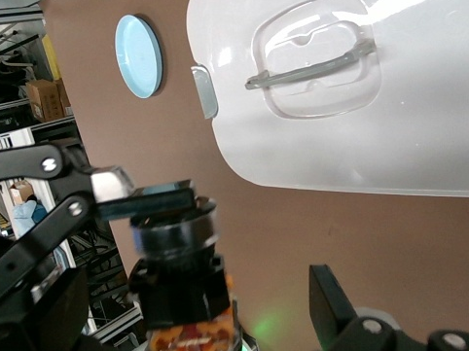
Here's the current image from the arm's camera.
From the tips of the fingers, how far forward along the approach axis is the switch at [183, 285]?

Approx. 1.8 centimeters.

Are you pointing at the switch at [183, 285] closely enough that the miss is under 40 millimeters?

yes

